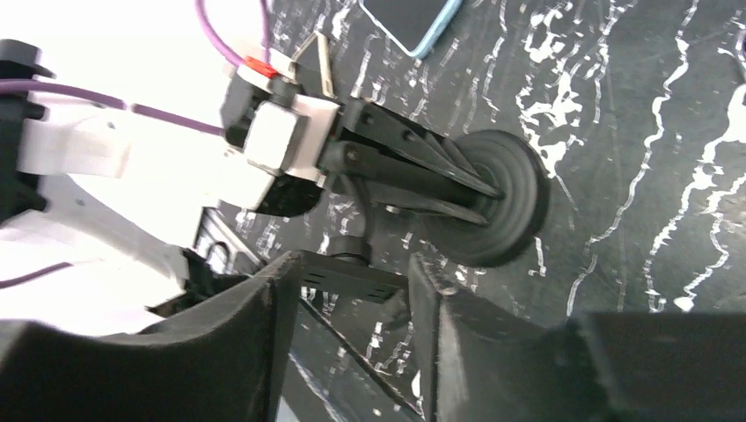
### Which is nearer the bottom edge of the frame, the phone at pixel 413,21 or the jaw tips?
the jaw tips

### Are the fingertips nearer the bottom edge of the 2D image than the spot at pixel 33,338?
no

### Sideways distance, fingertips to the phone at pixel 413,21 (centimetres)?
right: 5.3 cm

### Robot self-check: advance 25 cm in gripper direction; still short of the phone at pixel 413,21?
yes

